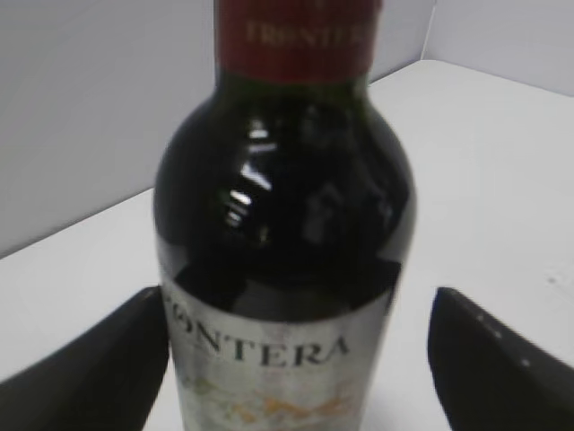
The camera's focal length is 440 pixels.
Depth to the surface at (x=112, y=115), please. Seen from the camera, the surface at (x=112, y=115) lies at a depth of 30.1 centimetres.
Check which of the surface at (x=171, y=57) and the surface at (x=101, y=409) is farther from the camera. Comparing the surface at (x=101, y=409) and the surface at (x=171, y=57), the more distant object is the surface at (x=171, y=57).
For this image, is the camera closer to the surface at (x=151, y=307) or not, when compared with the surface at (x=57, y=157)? yes
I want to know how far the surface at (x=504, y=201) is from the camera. The surface at (x=504, y=201) sits 34.8 centimetres from the camera.
